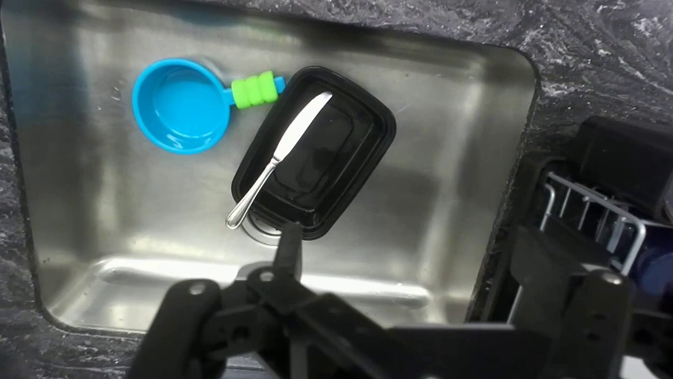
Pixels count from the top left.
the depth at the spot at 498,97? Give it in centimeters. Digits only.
49.5
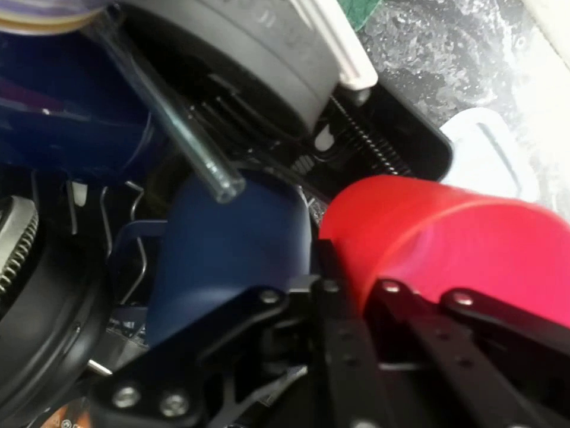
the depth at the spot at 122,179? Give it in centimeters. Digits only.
23.8
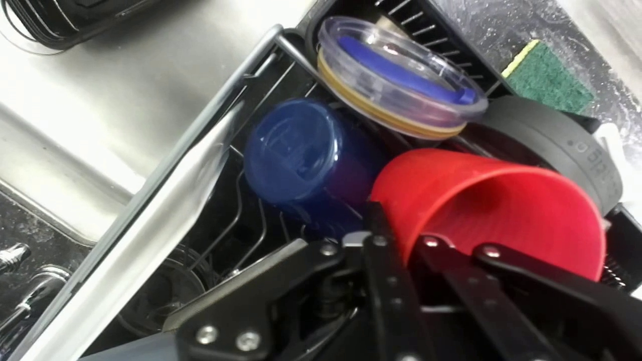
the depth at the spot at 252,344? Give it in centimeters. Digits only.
8.6
